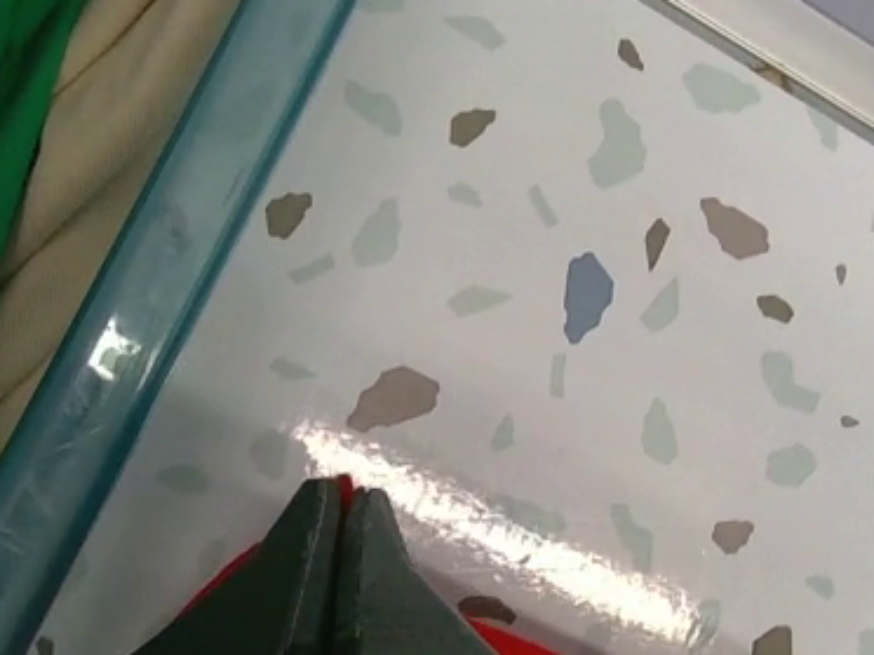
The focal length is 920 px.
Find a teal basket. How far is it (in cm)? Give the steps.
Position in the image: (64, 456)
Opposite edges: (135, 210), (224, 257)
Apparent span = √((224 - 135)² + (257 - 210)²) = 101 px
Physical span ≈ 1.3 cm
Distance from the camera = focal length · physical span / apparent span = 920 · 1.3 / 101 = 11.8 cm
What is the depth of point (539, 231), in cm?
21.9
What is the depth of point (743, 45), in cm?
23.2
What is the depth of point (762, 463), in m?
0.228
